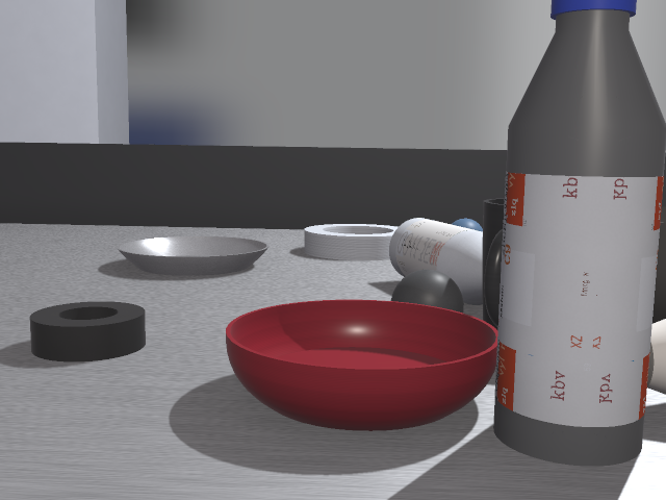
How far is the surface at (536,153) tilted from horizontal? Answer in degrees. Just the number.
90

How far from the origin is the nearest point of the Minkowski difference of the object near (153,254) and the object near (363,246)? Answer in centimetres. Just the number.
6.1

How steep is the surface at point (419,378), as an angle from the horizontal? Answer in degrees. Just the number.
87

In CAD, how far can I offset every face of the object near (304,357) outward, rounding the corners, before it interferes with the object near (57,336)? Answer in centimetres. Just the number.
7.5

